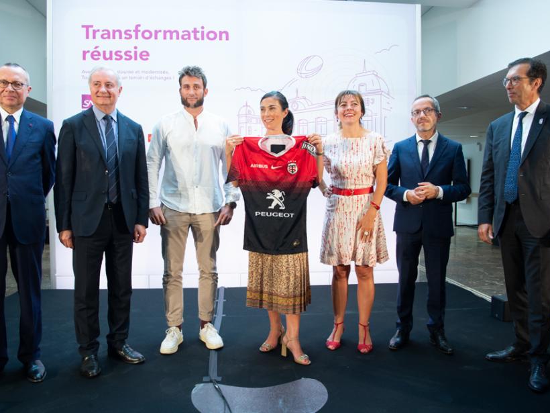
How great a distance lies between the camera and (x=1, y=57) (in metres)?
5.99

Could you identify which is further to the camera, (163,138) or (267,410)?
(163,138)

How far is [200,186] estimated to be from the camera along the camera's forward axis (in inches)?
115

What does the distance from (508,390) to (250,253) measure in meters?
1.64

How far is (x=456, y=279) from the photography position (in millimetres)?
5475

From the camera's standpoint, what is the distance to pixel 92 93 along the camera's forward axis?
8.33 ft

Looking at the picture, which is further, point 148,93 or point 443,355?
point 148,93

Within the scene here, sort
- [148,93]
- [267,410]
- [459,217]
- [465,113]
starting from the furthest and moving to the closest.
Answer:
[459,217] > [465,113] > [148,93] > [267,410]

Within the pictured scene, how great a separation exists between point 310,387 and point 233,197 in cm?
130

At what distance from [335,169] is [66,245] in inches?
68.4

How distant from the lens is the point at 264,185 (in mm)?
2628

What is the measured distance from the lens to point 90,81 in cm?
254

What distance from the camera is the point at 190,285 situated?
15.5ft

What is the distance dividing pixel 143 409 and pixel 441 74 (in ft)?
22.8

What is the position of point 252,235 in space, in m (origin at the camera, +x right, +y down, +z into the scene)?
(-0.14, 0.18, 2.66)

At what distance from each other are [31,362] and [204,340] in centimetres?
107

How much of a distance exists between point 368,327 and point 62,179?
2.17 meters

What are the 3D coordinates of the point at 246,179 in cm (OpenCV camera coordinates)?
(-18, -17, 265)

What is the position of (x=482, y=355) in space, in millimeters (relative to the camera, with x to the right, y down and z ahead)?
(1377, 988, 2850)

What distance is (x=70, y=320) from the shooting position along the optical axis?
3.54 meters

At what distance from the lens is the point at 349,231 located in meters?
2.77

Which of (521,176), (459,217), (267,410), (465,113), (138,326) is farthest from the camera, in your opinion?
(459,217)

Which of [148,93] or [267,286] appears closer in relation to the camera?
[267,286]
